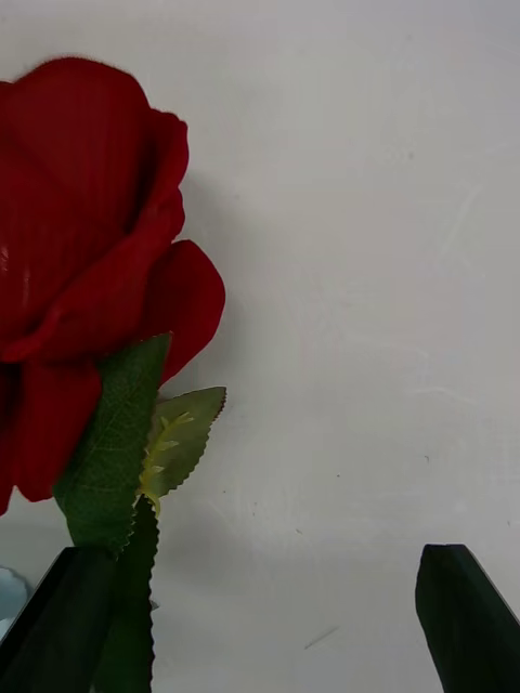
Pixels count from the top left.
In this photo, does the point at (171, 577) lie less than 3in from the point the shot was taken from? no
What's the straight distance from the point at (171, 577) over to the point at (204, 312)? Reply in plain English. I get 4.0in.
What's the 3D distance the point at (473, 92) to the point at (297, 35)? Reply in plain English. Roughly 2.5in.
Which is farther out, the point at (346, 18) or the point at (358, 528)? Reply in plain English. Looks like the point at (358, 528).
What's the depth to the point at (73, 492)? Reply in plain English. About 3.4in from the camera.
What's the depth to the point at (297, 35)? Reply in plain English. 5.2in, roughly.
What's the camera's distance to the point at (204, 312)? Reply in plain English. 5.2in or so.
